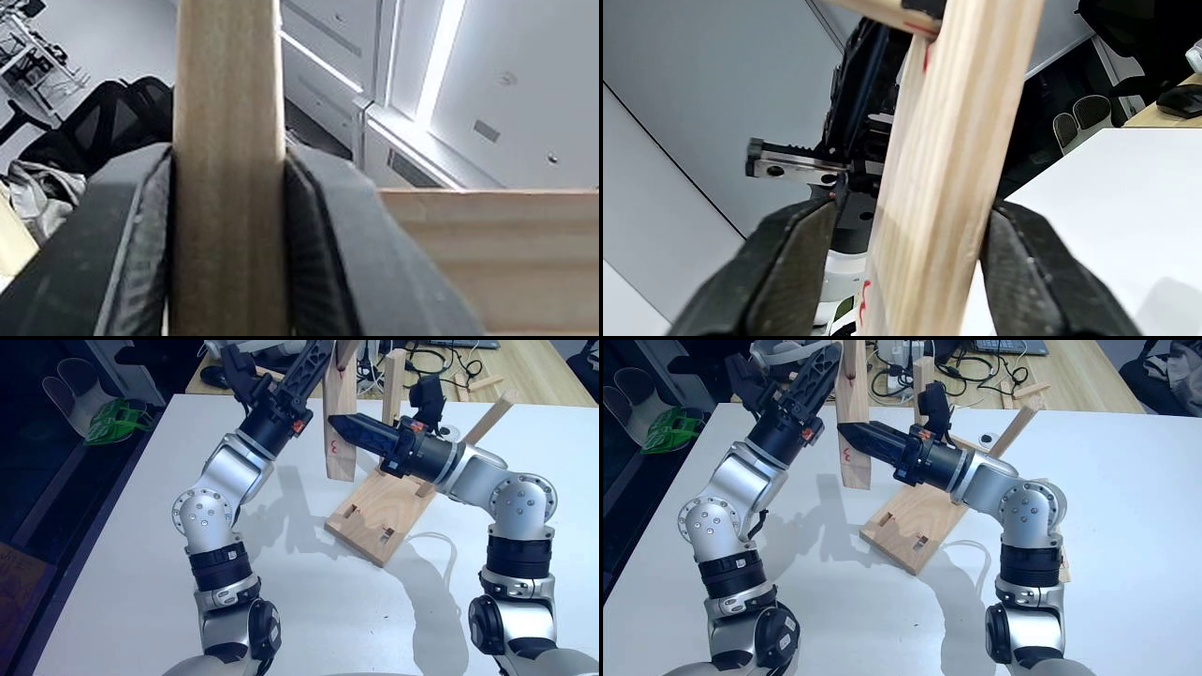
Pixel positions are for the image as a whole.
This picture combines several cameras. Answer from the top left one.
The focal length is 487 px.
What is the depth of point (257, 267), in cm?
8.6
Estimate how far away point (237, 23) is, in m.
0.104
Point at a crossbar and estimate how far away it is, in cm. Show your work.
Pixel: (559, 252)
Edge pixels: (565, 333), (566, 191)
Apparent size = √((566 − 565)² + (333 − 191)²) = 142 px
True size ≈ 3.3 cm
Depth = focal length × true size / apparent size = 487 × 3.3 / 142 = 11.3 cm
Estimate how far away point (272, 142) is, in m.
0.094
